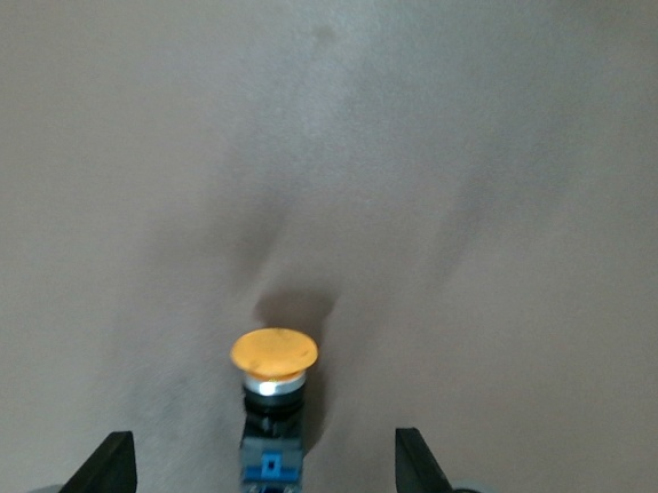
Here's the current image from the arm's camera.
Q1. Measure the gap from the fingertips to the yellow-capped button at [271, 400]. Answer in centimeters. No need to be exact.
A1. 3 centimeters away.

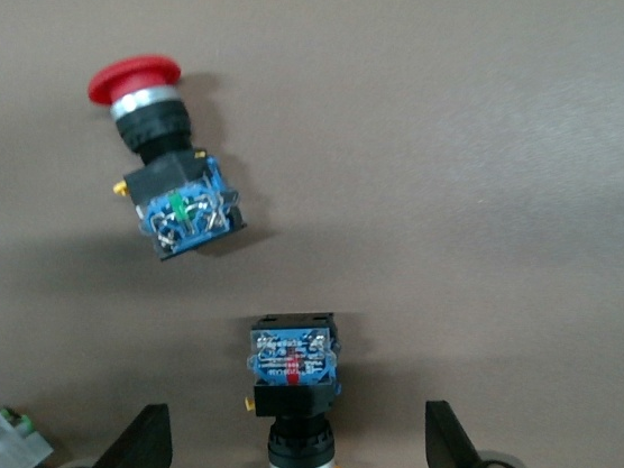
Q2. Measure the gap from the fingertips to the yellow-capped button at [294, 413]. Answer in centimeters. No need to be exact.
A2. 2 centimeters away.

